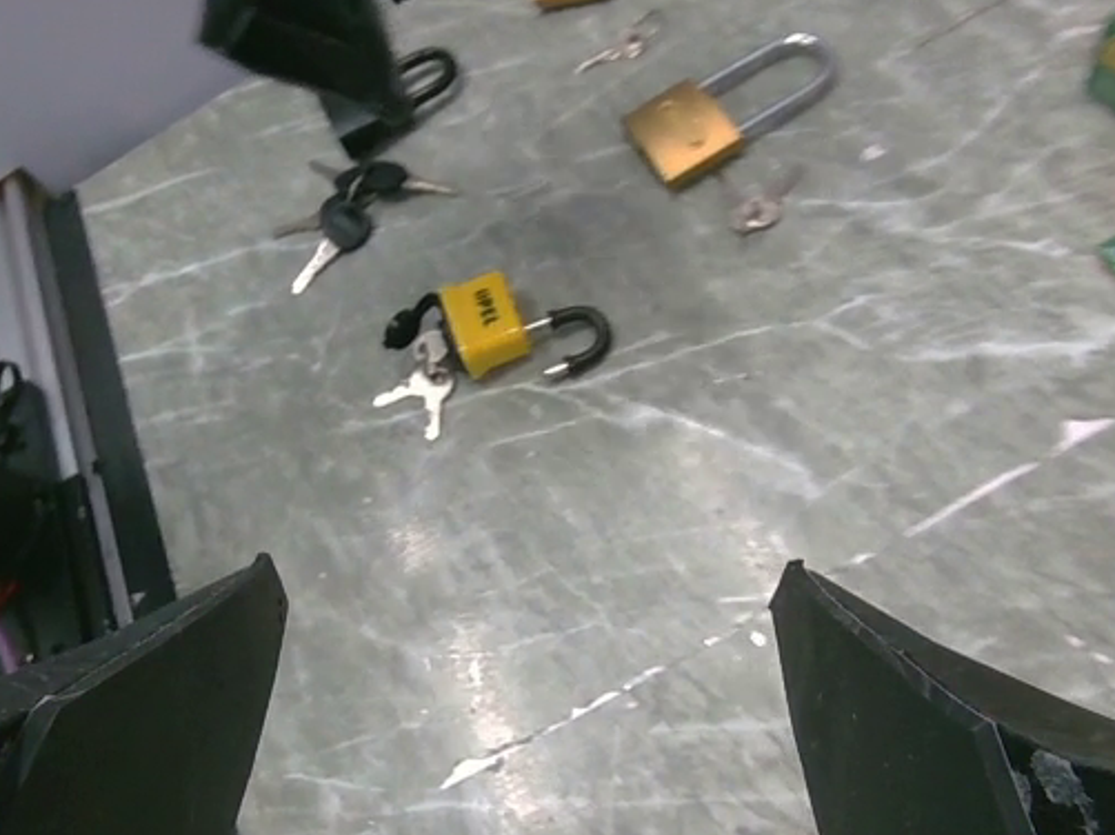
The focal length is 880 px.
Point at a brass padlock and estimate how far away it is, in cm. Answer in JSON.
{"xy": [685, 132], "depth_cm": 46.6}
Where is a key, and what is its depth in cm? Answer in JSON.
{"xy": [345, 220], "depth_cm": 52.0}
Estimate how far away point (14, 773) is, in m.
0.078
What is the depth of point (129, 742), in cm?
9.8
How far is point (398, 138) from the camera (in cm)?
54.5
